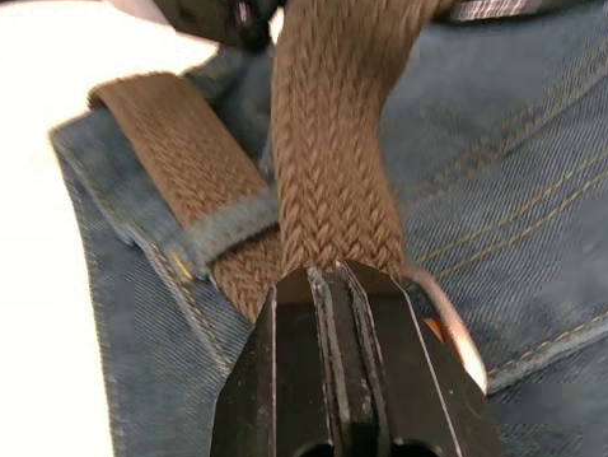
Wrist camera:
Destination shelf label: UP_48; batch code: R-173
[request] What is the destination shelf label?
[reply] UP_48
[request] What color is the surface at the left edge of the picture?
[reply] White
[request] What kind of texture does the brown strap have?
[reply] Braided
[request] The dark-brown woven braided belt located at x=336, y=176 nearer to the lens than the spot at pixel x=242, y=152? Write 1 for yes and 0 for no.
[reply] 1
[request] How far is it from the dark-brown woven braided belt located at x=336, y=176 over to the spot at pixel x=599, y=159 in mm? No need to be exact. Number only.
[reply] 81
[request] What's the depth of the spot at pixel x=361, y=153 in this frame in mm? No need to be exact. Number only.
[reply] 105
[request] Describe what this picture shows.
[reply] A black gripper is close to a brown belt threaded through a loop on a pair of blue jeans.
